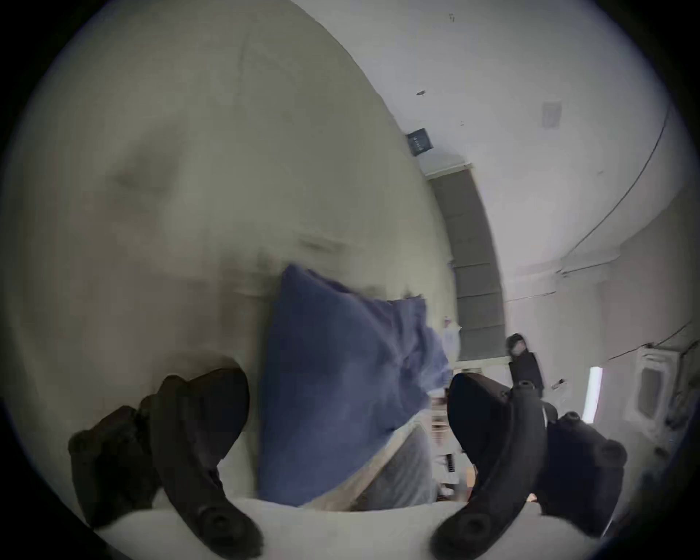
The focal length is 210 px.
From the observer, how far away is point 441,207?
1.086m

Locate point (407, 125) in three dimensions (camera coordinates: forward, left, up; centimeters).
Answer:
(86.4, -29.7, 81.5)

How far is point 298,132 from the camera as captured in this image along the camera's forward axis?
0.153 meters

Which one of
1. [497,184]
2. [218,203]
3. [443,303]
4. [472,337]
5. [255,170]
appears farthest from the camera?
[497,184]

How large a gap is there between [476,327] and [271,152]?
107.9 centimetres

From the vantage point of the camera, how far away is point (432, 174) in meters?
1.165

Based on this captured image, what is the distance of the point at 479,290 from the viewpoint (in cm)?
91.2

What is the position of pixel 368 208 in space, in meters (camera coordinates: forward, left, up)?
(0.258, -0.024, 0.094)

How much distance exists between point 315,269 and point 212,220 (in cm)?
8.4

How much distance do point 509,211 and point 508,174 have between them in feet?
2.030

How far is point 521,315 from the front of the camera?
2.892m

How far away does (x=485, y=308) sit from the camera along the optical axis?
88.7cm

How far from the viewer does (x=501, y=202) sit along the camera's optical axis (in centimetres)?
145.6

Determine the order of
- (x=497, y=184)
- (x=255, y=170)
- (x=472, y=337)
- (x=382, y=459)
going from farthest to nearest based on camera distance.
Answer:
(x=497, y=184)
(x=472, y=337)
(x=382, y=459)
(x=255, y=170)

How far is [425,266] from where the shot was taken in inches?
20.69

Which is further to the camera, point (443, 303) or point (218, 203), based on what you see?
point (443, 303)

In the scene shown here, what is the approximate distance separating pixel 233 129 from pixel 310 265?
0.369 feet

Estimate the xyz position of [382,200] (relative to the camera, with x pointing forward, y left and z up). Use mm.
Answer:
(313, -51, 128)

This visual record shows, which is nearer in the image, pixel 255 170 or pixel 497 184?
pixel 255 170

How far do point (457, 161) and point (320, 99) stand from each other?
4.178 feet

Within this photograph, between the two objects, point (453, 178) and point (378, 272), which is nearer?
point (378, 272)

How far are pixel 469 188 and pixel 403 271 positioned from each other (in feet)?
3.479

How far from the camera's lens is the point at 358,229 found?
0.737 ft
